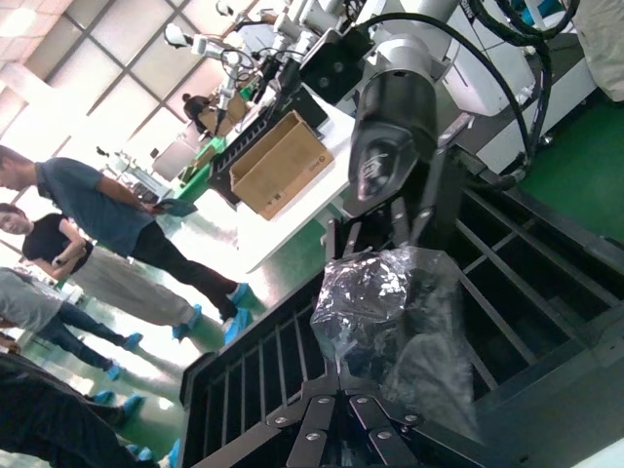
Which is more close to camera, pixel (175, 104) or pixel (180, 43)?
Pixel (180, 43).
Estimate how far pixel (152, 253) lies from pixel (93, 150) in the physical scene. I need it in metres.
~4.78 metres.
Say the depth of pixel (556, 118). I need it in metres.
~1.50 metres.
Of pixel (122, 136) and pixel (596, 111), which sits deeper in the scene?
Pixel (122, 136).
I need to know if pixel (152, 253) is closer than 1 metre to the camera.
No.
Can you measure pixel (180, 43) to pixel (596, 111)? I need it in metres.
~2.47 metres.
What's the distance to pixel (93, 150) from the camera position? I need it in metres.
~5.93 metres.
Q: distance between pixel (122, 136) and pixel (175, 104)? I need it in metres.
~1.01 metres.
